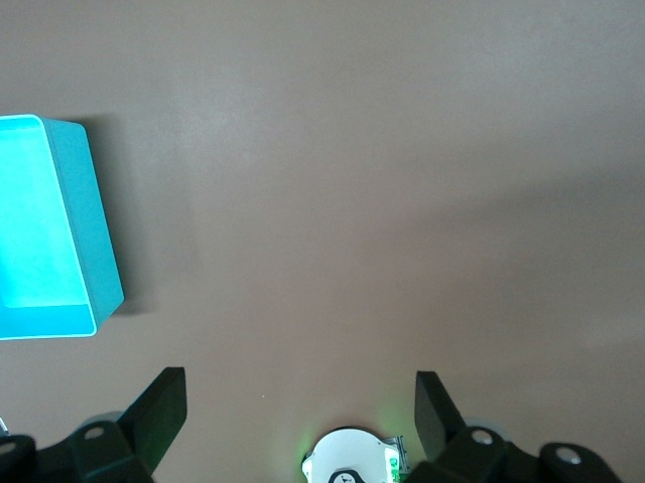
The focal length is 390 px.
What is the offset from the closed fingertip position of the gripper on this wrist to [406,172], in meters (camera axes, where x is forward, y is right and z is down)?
(0.437, 0.135, -0.175)

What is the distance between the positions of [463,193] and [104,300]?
23.18 inches

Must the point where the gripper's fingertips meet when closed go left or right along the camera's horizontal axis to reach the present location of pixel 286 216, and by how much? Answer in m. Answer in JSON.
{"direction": "left", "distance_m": 0.052}

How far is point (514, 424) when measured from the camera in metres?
0.723

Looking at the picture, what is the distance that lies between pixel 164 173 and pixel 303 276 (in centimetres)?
27.6

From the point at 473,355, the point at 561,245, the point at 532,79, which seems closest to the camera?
the point at 532,79

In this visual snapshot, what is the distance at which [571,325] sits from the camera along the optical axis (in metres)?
0.663

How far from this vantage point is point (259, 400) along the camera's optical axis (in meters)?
0.727

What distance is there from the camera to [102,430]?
10.7 centimetres

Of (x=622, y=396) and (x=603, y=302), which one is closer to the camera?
(x=603, y=302)

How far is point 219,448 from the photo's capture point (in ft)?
2.495

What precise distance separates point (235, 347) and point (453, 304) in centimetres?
38.8

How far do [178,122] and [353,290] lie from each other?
1.255 ft

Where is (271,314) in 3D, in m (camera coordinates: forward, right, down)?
(0.676, -0.093, 0.119)

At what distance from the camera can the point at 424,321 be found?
2.198 feet

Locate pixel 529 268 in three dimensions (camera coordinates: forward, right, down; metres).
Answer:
(0.638, 0.335, 0.037)

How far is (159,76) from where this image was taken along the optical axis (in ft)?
1.884

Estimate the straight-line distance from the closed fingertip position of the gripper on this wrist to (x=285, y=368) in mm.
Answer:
568

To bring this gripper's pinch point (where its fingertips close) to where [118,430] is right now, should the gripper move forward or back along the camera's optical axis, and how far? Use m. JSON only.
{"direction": "back", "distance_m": 0.052}

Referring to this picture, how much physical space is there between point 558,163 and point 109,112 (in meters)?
0.690

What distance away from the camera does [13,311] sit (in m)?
0.680

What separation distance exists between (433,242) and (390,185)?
0.117m

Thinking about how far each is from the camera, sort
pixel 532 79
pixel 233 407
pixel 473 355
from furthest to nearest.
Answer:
pixel 233 407 → pixel 473 355 → pixel 532 79

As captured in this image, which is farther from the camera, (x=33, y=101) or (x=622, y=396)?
(x=622, y=396)

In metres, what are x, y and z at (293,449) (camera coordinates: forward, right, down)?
(0.755, -0.062, 0.396)

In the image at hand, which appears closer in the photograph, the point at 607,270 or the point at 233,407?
the point at 607,270

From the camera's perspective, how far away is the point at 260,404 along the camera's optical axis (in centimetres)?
72.8
